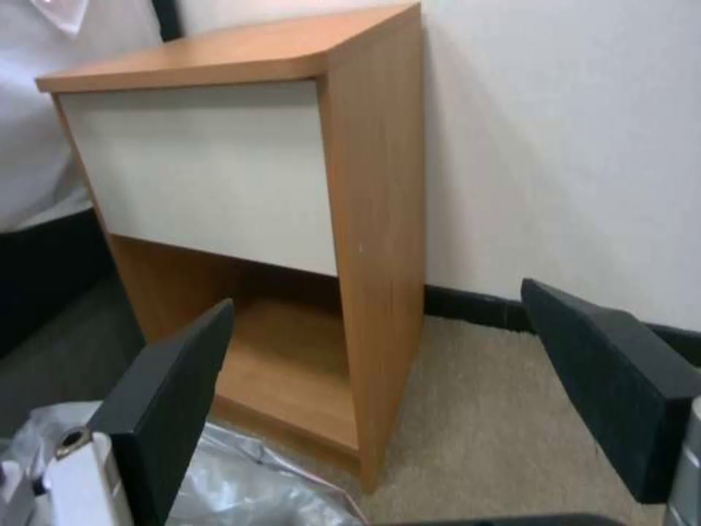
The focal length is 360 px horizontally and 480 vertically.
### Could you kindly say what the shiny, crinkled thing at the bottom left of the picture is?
It appears to be a piece of clear or silvery plastic, like a bag or wrapping.

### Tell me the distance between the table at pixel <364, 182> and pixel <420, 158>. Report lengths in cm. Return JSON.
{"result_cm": 25.9}

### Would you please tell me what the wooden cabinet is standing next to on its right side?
The wooden cabinet is standing next to a pale wall with a dark baseboard.

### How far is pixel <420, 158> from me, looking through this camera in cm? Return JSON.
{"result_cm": 60.6}

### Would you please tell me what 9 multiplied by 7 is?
It is 63.

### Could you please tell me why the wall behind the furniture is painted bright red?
It isn't red; the wall is white.

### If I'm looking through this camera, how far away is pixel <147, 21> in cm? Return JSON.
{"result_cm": 63.9}

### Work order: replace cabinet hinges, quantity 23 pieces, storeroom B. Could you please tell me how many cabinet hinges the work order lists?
The work order lists 23 pieces.

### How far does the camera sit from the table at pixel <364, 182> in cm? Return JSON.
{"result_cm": 37.9}

